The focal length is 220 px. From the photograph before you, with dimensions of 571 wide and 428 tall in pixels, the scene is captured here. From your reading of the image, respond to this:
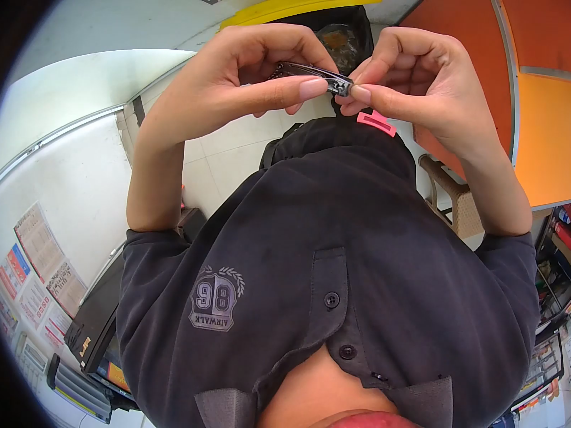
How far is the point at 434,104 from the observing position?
89 millimetres

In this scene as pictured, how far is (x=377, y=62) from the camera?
95 millimetres

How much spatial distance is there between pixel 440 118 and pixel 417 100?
0.056ft

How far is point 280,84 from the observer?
0.097 metres

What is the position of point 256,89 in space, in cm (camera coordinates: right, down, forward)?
(-1.7, -6.3, 9.8)

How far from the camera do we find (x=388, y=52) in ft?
0.294

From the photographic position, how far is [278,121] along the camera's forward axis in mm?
1246

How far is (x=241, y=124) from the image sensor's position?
4.194 ft

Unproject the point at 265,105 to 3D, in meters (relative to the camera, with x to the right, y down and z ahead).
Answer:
(-0.012, -0.056, 0.103)

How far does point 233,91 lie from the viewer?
0.099 metres

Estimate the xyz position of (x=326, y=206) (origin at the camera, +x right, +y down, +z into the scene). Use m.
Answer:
(0.038, -0.007, 0.197)

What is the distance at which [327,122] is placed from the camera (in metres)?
0.340

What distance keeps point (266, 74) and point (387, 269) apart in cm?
16.8

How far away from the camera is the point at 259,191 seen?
0.230 m
